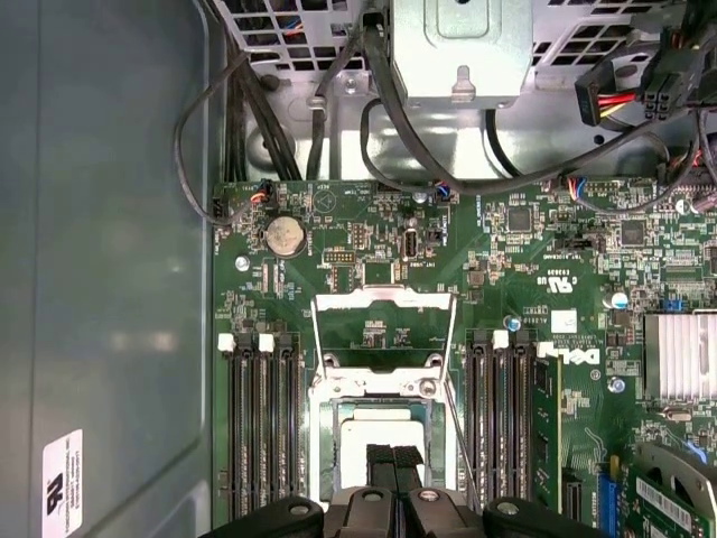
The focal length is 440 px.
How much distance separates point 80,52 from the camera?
0.449 ft

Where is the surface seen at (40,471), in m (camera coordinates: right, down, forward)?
(-0.087, 0.053, 0.119)

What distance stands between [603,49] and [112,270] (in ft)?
0.813

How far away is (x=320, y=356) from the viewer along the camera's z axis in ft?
0.689

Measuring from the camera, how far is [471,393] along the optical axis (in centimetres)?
22.8

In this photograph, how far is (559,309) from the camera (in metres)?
0.229

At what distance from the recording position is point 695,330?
0.217 meters

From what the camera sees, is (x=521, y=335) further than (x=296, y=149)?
No

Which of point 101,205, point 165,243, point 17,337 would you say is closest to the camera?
point 17,337

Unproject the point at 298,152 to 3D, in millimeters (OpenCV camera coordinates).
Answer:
(-35, -70, 255)

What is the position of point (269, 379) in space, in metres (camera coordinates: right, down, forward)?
(-0.047, 0.055, 0.232)

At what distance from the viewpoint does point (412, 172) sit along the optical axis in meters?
0.248

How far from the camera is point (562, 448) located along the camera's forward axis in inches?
8.96

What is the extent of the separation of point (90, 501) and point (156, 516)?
4.9 centimetres

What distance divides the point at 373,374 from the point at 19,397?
0.145 m

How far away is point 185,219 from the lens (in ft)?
0.695

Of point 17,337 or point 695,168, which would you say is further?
point 695,168

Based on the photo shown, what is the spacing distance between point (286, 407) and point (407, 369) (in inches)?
2.65

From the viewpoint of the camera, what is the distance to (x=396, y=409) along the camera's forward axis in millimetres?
225

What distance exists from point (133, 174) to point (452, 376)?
0.174 m

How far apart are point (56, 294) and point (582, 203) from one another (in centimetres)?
21.8

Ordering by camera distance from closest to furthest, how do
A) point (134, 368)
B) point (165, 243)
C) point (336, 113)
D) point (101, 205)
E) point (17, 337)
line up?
point (17, 337) < point (101, 205) < point (134, 368) < point (165, 243) < point (336, 113)

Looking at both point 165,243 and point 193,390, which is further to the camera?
point 193,390
